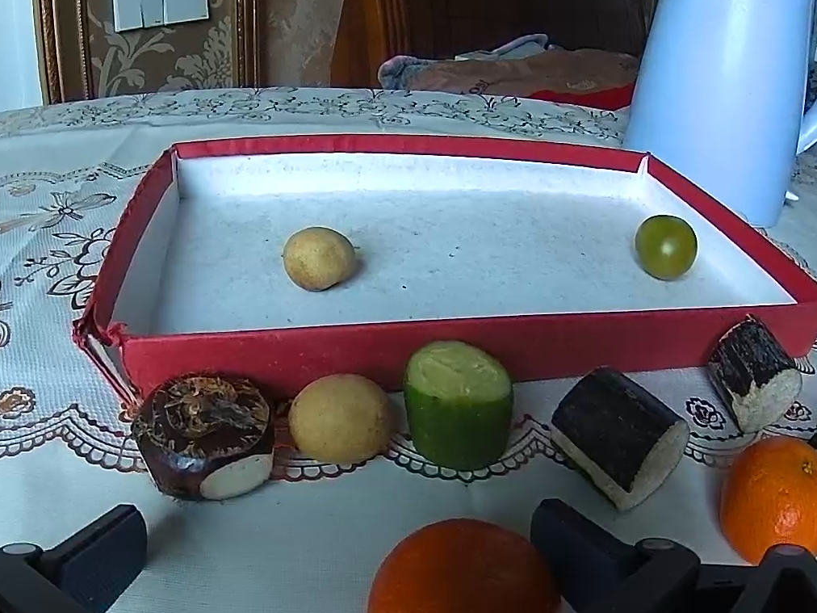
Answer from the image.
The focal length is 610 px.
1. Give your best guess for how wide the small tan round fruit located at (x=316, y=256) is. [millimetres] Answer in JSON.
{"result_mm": 30}
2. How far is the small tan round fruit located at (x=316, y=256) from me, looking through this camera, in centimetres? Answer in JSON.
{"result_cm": 24.9}
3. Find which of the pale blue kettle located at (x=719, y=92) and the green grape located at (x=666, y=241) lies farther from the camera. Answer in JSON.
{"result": "pale blue kettle"}
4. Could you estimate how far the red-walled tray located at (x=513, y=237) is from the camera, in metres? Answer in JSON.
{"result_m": 0.313}
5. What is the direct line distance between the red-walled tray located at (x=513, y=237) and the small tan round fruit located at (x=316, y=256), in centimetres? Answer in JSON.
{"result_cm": 12.4}
